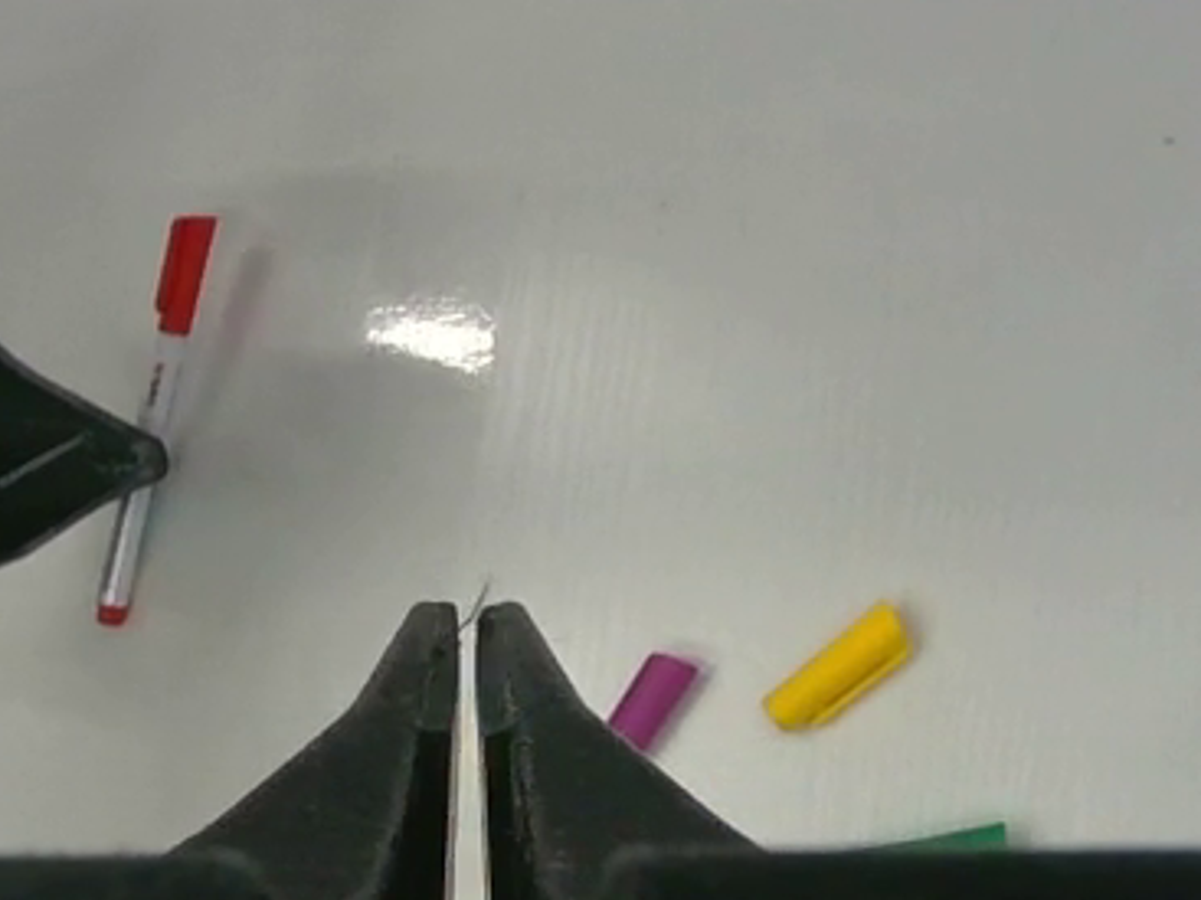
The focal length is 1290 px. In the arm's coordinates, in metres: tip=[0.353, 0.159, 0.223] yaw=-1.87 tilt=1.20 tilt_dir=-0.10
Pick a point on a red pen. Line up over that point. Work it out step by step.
Red pen: pixel (168, 364)
Where the gripper would land: (840, 738)
Offset right in the image ~ -0.213 m
Offset up in the image ~ 0.132 m
Image right, in the arm's axes = (cos(yaw), sin(yaw)) = (cos(-1.87), sin(-1.87)) = (-0.295, -0.956)
Image up, in the arm's axes = (-sin(yaw), cos(yaw)) = (0.956, -0.295)
Move = offset right * image right + offset up * image up = -0.213 * (-0.295, -0.956) + 0.132 * (0.956, -0.295) = (0.189, 0.165) m
Target = tip + move = (0.353, 0.159) + (0.189, 0.165) = (0.542, 0.324) m
Length of the move = sqrt(0.189**2 + 0.165**2) = 0.251 m
Lined up before the move (within 0.02 m)? 0.251 >= 0.02, so no
